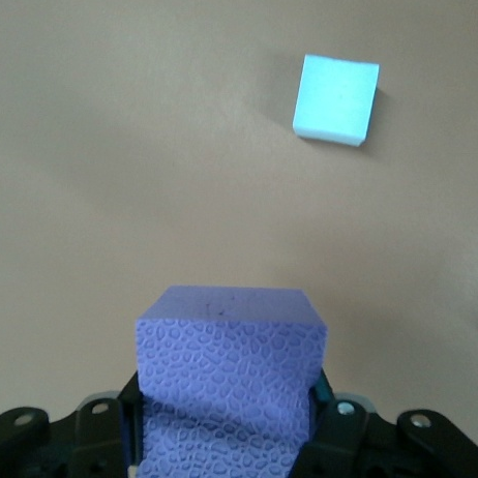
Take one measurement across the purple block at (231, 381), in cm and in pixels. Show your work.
Actual size ~ 5.7 cm
Edge pixels: (139, 381), (315, 381)
Size in pixels = 315 - 139 = 176 px
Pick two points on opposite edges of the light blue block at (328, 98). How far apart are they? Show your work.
Actual size ~ 6.0 cm
Edge pixels: (298, 93), (371, 106)
Size in pixels = sqrt((371 - 298)**2 + (106 - 93)**2) = 74 px
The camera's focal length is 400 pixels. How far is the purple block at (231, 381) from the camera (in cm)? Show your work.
Distance = focal length * actual size / size in pixels = 400 * 5.7 / 176 = 13.0 cm
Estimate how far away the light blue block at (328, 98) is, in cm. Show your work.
Distance = focal length * actual size / size in pixels = 400 * 6.0 / 74 = 32.4 cm
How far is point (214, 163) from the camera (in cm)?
40.4
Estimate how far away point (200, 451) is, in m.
0.124
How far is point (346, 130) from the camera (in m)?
0.328
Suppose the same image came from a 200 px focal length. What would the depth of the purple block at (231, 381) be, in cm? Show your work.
Distance = focal length * actual size / size in pixels = 200 * 5.7 / 176 = 6.5 cm
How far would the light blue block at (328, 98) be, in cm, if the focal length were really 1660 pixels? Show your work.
Distance = focal length * actual size / size in pixels = 1660 * 6.0 / 74 = 134.6 cm
